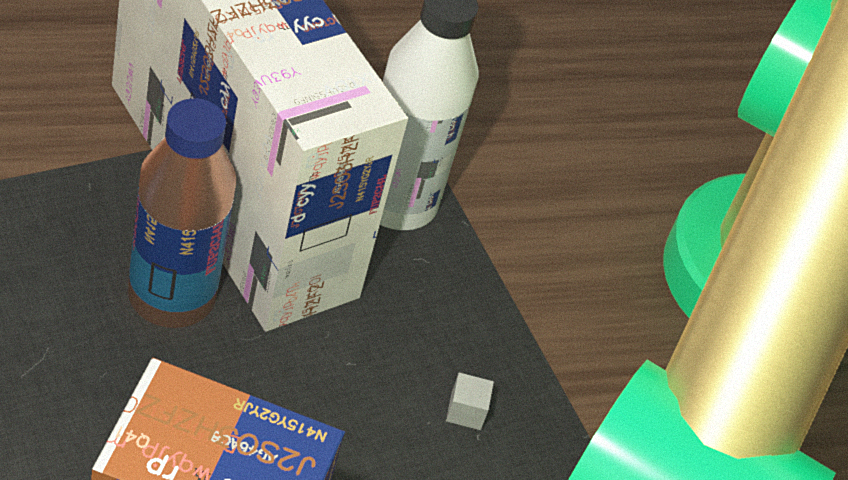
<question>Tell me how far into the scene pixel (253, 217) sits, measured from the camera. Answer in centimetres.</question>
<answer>101.6 centimeters</answer>
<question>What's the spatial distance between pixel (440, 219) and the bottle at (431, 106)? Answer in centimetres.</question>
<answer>11.4 centimeters</answer>
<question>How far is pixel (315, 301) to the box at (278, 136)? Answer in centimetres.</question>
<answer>13.5 centimeters</answer>
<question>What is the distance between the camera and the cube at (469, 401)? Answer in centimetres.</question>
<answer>102.5 centimeters</answer>
